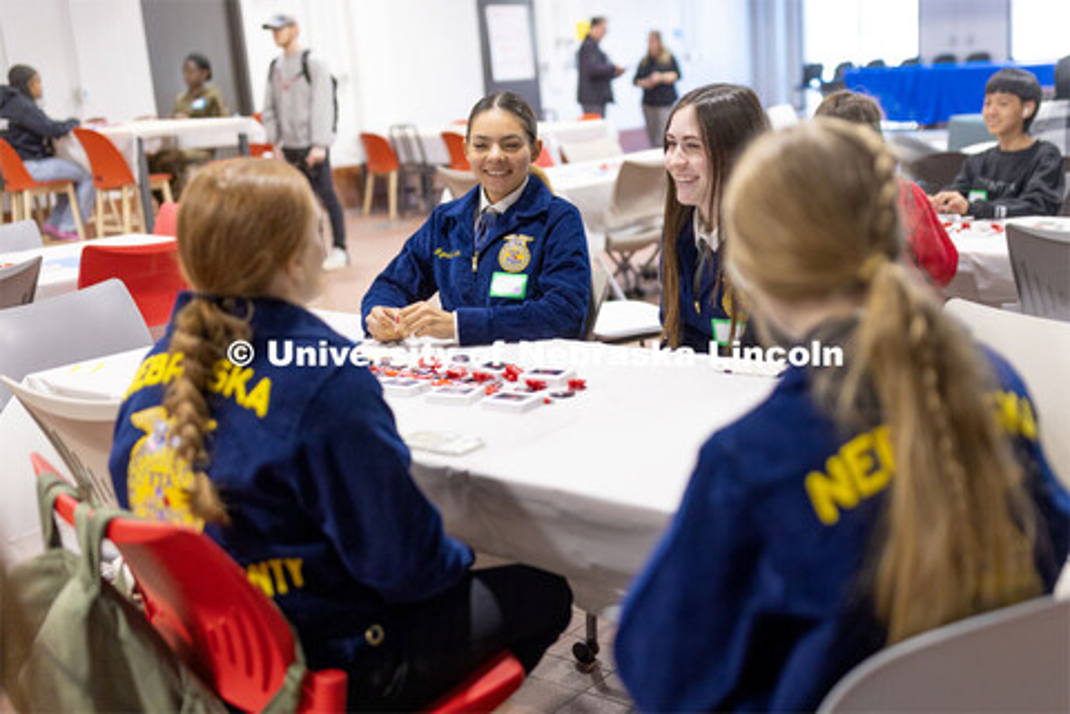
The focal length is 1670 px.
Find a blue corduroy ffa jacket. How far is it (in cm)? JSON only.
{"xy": [297, 483], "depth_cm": 286.5}
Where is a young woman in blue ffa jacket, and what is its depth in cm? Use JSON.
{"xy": [698, 215], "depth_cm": 423.1}
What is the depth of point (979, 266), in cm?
498.5
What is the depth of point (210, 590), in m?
2.83
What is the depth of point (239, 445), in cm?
289.0
